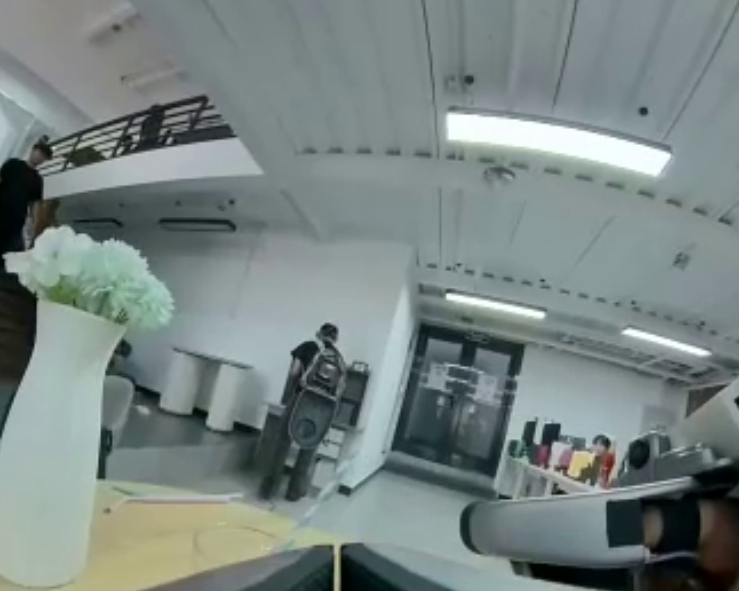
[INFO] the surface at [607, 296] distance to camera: 396.5 centimetres
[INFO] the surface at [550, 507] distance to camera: 12.0 centimetres
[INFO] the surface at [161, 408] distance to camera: 327.8 centimetres
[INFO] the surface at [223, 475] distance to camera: 256.7 centimetres
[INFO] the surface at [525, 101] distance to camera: 207.6 centimetres
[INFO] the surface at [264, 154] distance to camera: 278.4 centimetres
